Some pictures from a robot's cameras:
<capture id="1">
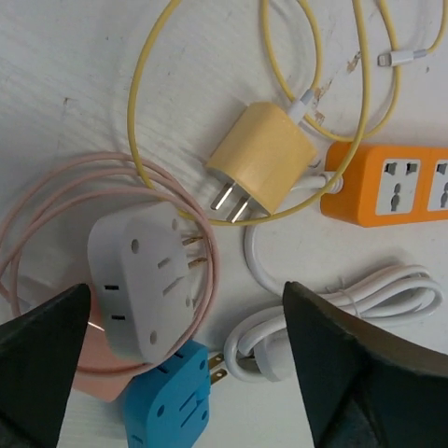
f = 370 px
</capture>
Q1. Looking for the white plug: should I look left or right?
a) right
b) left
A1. b

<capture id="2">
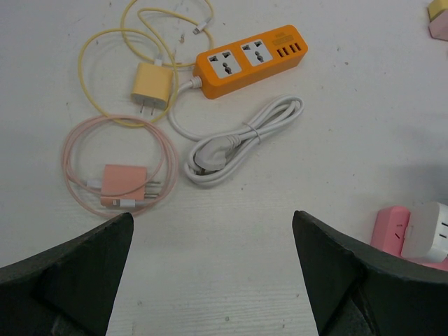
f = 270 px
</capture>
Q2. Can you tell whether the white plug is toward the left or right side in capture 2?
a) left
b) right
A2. b

